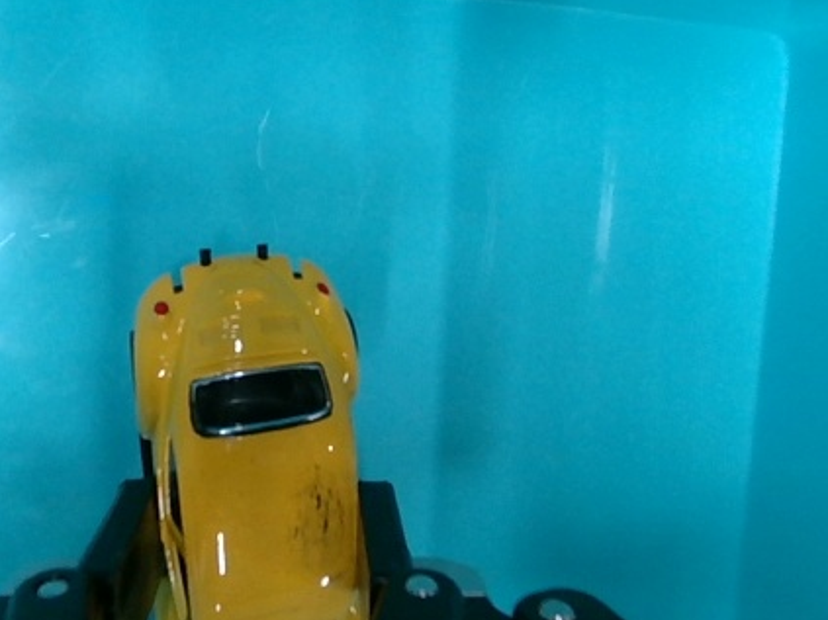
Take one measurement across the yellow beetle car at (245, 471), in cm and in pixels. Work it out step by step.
Real span ~ 3.8 cm
Endpoints: (154, 478), (356, 464)
Span in pixels = sqrt((356 - 154)**2 + (478 - 464)**2) = 202 px
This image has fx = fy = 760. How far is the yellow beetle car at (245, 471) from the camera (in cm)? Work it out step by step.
Depth = focal length * real span / span in pixels = 760 * 3.8 / 202 = 14.3 cm
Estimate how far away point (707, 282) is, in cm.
22.3
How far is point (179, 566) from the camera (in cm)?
13.6
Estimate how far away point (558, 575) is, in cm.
22.1
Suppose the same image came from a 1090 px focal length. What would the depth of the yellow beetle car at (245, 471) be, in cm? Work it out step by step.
Depth = focal length * real span / span in pixels = 1090 * 3.8 / 202 = 20.5 cm
